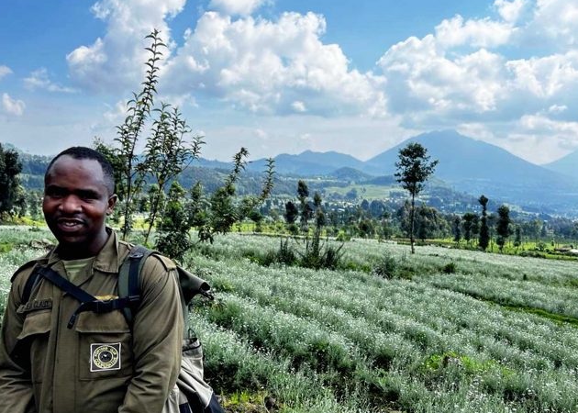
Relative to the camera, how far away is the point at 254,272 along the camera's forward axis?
15.4 m

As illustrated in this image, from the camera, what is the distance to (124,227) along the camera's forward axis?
8216 millimetres

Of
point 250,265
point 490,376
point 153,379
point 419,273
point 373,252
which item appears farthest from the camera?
point 373,252

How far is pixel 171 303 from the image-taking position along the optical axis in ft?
7.37

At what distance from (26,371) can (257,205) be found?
19.7 feet

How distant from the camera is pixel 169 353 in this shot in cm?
218

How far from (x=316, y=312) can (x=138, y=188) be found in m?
5.16

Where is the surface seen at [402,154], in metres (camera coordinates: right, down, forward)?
(10.01, -4.58, 38.00)

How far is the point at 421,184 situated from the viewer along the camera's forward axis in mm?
38513

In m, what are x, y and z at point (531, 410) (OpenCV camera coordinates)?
(3.57, 3.01, 6.37)

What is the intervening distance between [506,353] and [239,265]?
32.6 ft

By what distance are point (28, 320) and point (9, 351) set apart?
293 millimetres

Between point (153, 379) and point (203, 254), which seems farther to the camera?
point (203, 254)

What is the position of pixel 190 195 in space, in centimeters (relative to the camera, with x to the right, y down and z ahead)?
(-195, -22, 834)

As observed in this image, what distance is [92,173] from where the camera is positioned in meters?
2.37

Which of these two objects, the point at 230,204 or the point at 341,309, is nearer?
the point at 230,204

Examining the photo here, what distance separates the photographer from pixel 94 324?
2203 millimetres

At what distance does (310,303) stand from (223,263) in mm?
5768

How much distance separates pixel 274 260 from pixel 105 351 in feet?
61.1

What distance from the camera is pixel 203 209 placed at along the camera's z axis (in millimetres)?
7946

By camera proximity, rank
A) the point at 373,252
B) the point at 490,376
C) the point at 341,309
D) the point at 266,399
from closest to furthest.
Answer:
1. the point at 266,399
2. the point at 490,376
3. the point at 341,309
4. the point at 373,252

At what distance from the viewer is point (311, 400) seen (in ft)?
17.0

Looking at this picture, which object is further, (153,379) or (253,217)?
(253,217)
